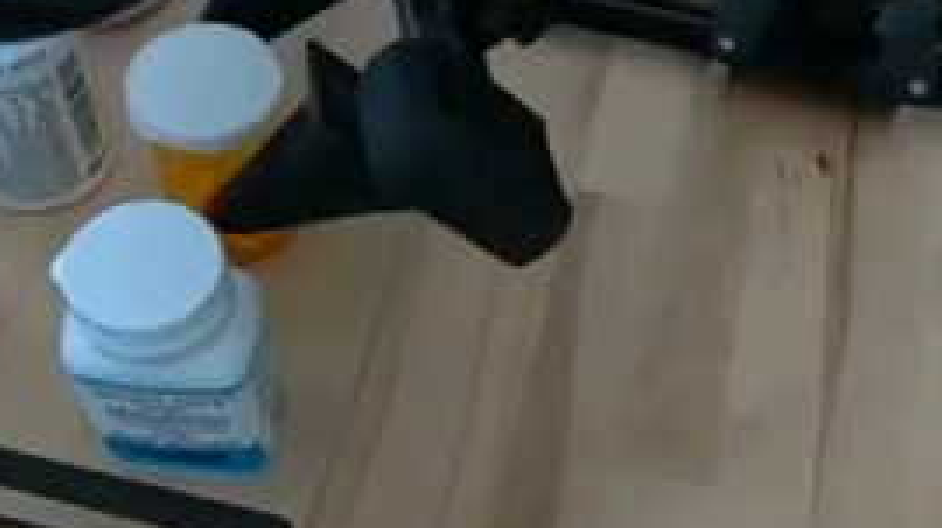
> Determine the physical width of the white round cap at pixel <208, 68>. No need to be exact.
For the white round cap at pixel <208, 68>, the width is 4 centimetres.
